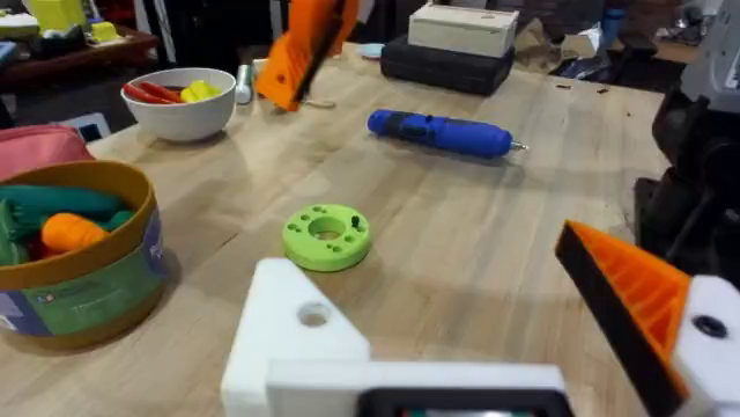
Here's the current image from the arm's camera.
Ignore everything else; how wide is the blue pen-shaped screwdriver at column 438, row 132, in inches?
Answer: Around 1.7in across.
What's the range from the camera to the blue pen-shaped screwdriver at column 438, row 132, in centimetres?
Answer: Close to 58.0cm.
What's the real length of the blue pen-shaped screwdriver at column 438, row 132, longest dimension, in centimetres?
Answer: 23.4cm or so.
